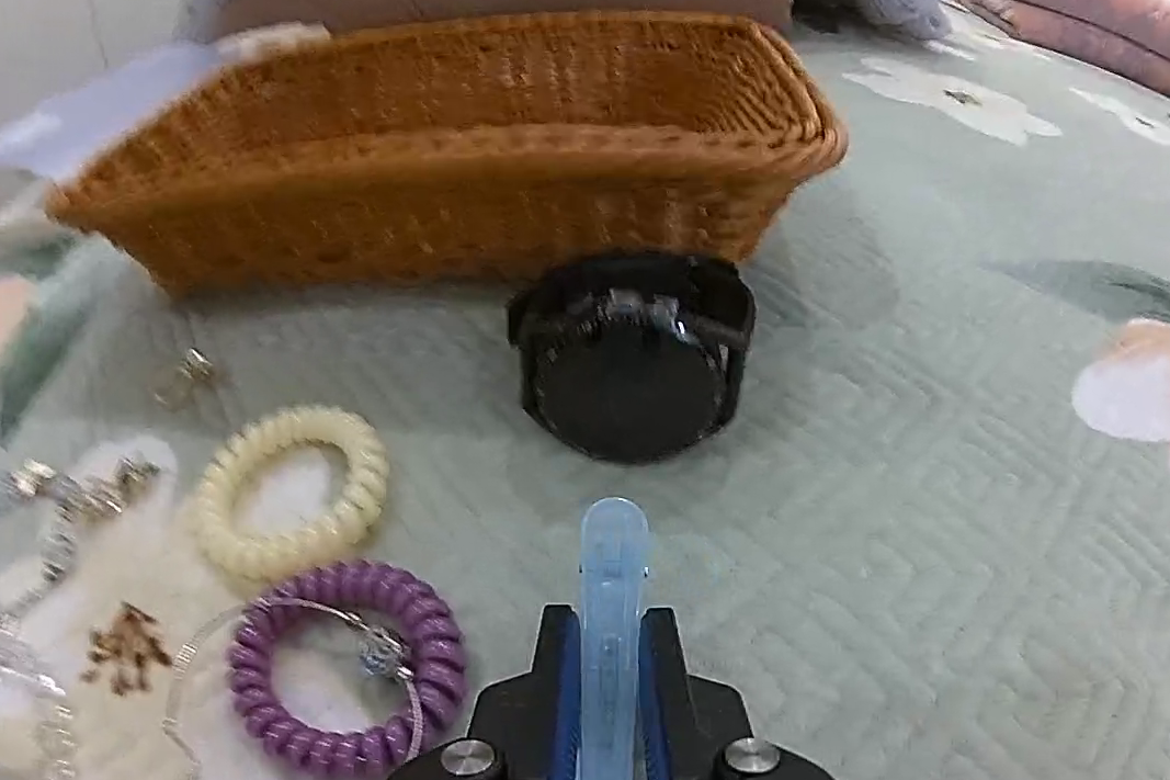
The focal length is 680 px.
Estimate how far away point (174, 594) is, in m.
0.141
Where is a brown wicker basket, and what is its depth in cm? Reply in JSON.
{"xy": [489, 147], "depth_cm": 16.2}
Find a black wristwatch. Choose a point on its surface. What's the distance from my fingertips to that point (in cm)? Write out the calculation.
Where the fingertips would meet: at (616, 642), depth ≈ 12.9 cm
Black wristwatch: at (635, 346), depth ≈ 15.0 cm
Forward = object depth − fingertip depth = 15.0 − 12.9 = 2.1 cm
Right of the fingertips ≈ 0.4 cm
Down from the fingertips ≈ -6.1 cm
Straight-line distance = √(forward² + right² + down²) = √(2.1² + 0.4² + (-6.1)²) = 6.5 cm
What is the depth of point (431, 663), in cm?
12.8
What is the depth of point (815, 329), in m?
0.211
